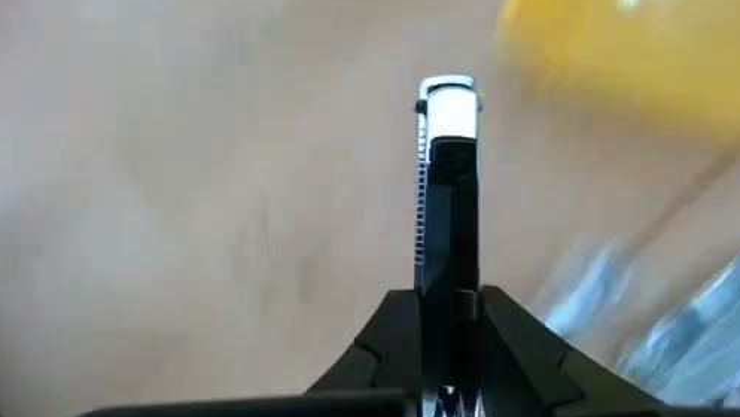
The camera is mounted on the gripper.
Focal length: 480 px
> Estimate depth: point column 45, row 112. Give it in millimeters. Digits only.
233
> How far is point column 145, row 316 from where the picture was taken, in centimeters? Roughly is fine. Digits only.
22
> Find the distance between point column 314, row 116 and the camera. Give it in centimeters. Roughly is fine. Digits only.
21
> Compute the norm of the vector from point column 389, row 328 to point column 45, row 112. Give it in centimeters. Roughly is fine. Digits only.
22
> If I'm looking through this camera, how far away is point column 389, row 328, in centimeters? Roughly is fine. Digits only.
8
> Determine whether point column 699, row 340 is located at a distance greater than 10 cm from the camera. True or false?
true
